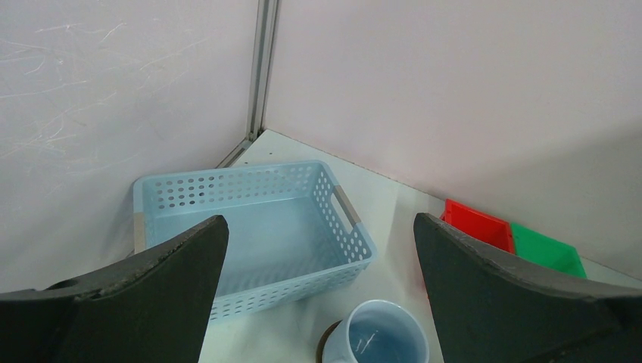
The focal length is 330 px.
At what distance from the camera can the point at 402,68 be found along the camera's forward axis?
1.938 feet

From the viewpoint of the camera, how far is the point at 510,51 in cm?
52.2

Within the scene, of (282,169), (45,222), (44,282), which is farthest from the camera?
(282,169)

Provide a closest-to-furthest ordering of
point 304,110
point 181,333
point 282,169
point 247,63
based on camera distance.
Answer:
point 181,333, point 282,169, point 247,63, point 304,110

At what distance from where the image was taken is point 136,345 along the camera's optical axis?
0.078 meters

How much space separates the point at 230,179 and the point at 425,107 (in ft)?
1.251

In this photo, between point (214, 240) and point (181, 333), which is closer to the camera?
point (181, 333)

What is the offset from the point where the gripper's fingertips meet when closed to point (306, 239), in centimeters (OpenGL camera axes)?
(-2.7, -7.8, -40.1)

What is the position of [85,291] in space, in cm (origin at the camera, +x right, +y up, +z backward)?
(-4.9, -2.2, -6.6)

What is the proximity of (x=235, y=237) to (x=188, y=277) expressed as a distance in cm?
42.7

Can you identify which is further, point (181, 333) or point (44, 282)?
point (44, 282)

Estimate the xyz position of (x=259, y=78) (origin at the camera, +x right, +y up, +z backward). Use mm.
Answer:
(-134, 217, -679)

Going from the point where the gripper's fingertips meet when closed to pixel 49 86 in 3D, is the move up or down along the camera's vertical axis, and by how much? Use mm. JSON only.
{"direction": "up", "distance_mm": 105}

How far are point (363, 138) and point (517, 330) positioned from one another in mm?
639

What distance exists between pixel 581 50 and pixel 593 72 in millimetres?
43

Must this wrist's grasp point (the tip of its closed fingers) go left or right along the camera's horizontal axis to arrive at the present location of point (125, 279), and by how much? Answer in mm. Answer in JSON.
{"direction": "left", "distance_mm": 46}

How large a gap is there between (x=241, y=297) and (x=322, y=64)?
45.6 centimetres

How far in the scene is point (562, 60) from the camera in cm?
50.7

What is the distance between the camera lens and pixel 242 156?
0.670 metres

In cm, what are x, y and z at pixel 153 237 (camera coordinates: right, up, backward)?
(-24.7, -8.0, -47.0)

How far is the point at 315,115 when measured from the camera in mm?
703

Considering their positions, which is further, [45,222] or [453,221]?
[453,221]

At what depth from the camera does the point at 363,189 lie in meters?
0.684

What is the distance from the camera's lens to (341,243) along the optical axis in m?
0.529

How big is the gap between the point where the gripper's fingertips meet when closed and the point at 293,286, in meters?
0.292

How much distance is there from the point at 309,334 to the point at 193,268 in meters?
0.372

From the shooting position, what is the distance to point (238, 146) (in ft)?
2.439
